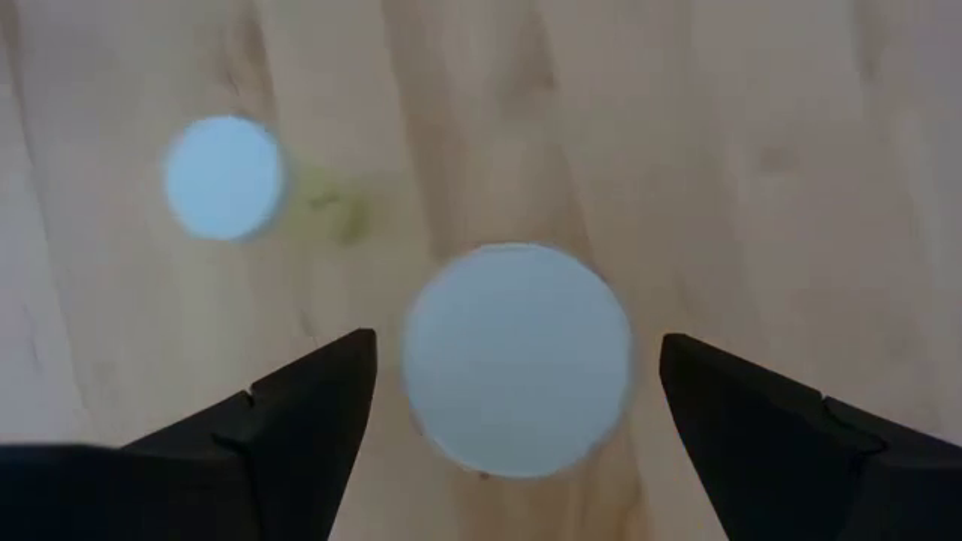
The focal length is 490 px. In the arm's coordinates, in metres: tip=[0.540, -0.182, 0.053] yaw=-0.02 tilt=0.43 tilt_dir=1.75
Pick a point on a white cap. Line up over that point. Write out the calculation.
White cap: pixel (519, 358)
Where the gripper would land: (529, 360)
Error right in the image ≈ -0.002 m
Error up in the image ≈ 0.001 m
Image right, in the arm's axes = (cos(yaw), sin(yaw)) = (cos(-0.02), sin(-0.02)) = (1.000, -0.020)
Image up, in the arm's axes = (-sin(yaw), cos(yaw)) = (0.020, 1.000)
Move = error right × image right + error up × image up = -0.002 × (1.000, -0.020) + 0.001 × (0.020, 1.000) = (-0.002, 0.001) m
New position = tip + move = (0.540, -0.182) + (-0.002, 0.001) = (0.538, -0.181) m
Length of the move = √((-0.002)² + 0.001²) = 0.002 m
Lined up already (within 0.02 m)? 0.002 < 0.02, so yes
